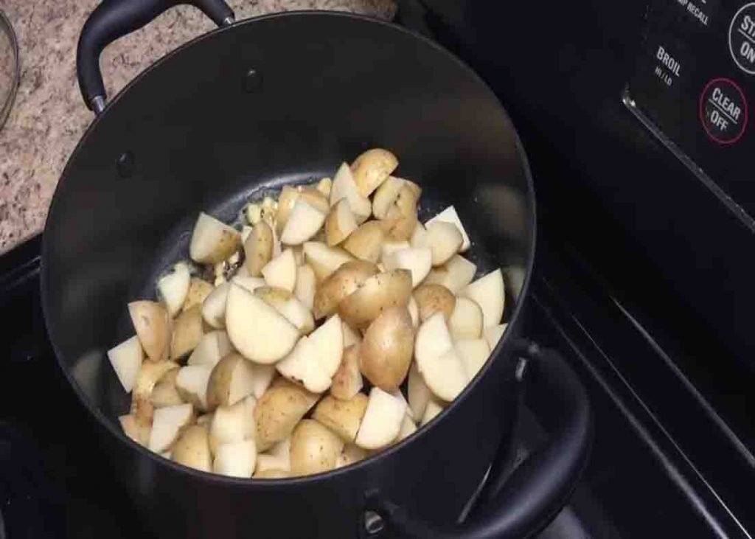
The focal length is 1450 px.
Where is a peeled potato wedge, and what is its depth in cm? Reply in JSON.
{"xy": [439, 359], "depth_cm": 77.2}
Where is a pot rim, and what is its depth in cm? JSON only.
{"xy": [383, 452], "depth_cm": 64.5}
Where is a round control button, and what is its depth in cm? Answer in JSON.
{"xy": [723, 111], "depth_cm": 60.7}
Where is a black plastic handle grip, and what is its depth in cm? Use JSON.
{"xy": [529, 478], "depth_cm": 65.4}
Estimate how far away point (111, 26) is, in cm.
77.6
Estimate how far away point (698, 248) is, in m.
0.658
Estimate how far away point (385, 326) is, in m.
0.766
